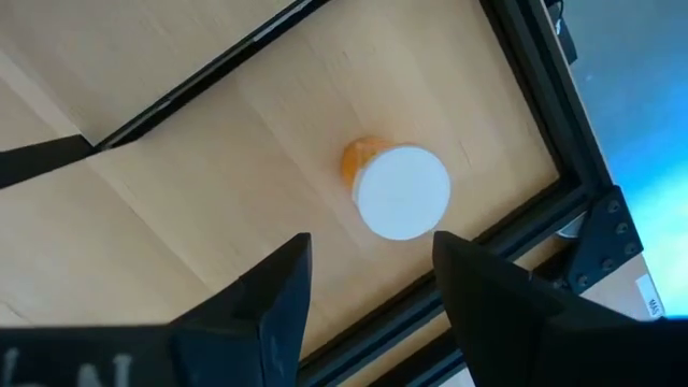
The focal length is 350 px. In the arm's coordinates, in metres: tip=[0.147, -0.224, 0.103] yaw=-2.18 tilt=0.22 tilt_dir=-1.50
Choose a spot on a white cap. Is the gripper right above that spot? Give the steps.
White cap: at (401, 192)
Where the gripper would land: (326, 181)
Gap right in the picture ≈ 0.025 m
Gap up in the picture ≈ 0.009 m (measured in the arm's xy plane; from this camera angle, the point appears below the landing spot)
Picture right, in the arm's axes = (cos(yaw), sin(yaw)) = (cos(-2.18), sin(-2.18)) = (-0.572, -0.820)
Picture up, in the arm's axes = (-sin(yaw), cos(yaw)) = (0.820, -0.572)
Move = gap right · picture right + gap up · picture up = 0.025 · (-0.572, -0.820) + 0.009 · (0.820, -0.572) = (-0.007, -0.026) m
Goal = tip + move = (0.147, -0.224) + (-0.007, -0.026) = (0.140, -0.250) m
Distance to move = √((-0.007)² + (-0.026)²) = 0.027 m
Lined up (within 0.02 m)? 0.027 ≥ 0.02, so no
